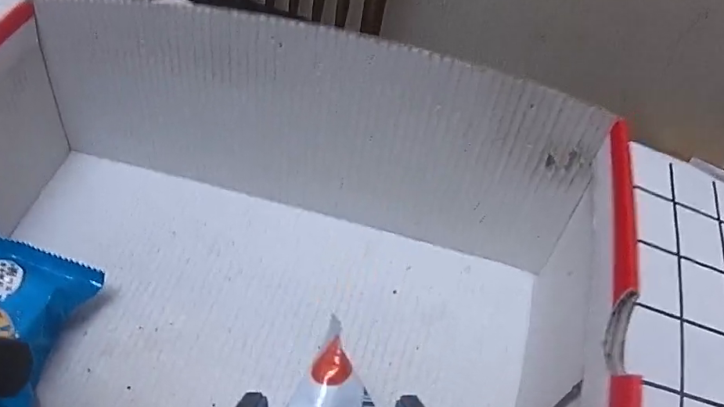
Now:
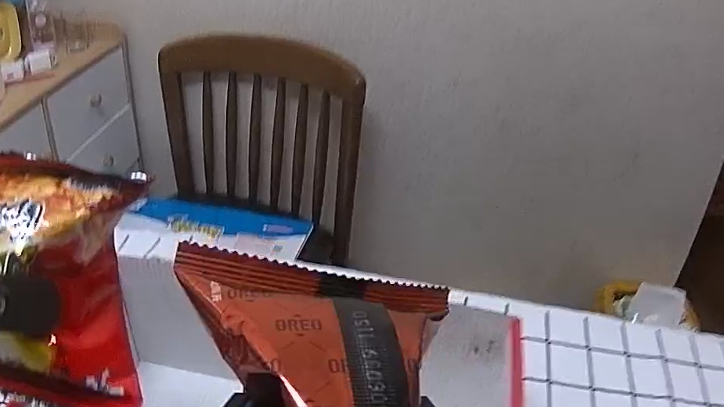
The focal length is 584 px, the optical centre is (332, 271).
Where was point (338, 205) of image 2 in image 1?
[365, 16]
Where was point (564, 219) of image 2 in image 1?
[617, 70]
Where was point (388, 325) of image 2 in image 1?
moved
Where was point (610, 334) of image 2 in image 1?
[700, 189]
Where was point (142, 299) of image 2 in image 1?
[69, 57]
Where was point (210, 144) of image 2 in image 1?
out of view
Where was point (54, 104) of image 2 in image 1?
out of view
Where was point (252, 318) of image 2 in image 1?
moved
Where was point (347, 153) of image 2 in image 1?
out of view
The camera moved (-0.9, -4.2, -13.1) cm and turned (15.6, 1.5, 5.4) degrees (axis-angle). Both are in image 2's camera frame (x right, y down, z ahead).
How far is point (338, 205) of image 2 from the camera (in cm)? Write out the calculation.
Match in image 1: (365, 16)
Lens distortion: too large to triangulate
Depth by eye ≈ 112.1 cm
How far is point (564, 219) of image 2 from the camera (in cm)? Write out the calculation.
Match in image 1: (617, 70)
Lens distortion: too large to triangulate
Depth by eye ≈ 118.7 cm
